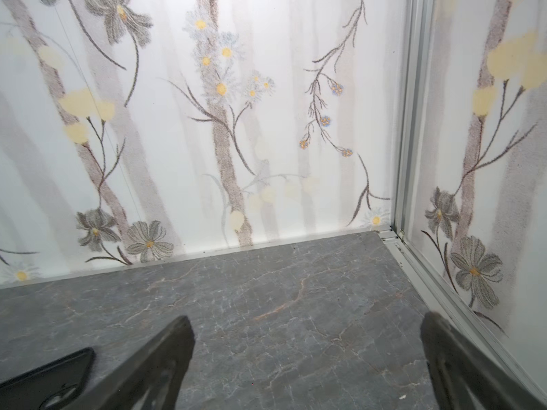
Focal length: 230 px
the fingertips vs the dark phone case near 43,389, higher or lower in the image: higher
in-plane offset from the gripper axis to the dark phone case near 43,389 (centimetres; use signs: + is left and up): [34.1, -25.9]
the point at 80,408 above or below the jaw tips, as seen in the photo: below
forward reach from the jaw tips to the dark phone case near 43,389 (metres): 0.107
